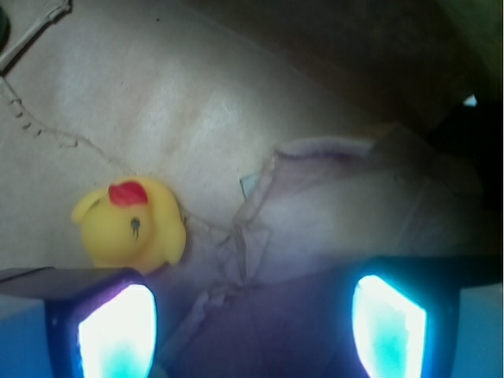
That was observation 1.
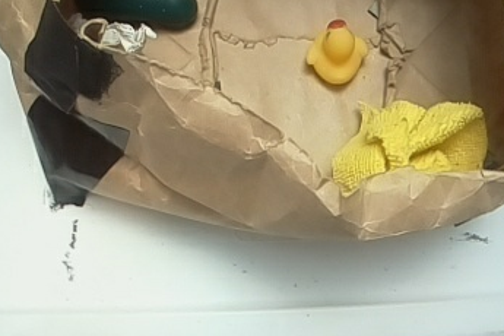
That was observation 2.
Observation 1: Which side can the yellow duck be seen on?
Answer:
Left.
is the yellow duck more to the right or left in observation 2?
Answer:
Right.
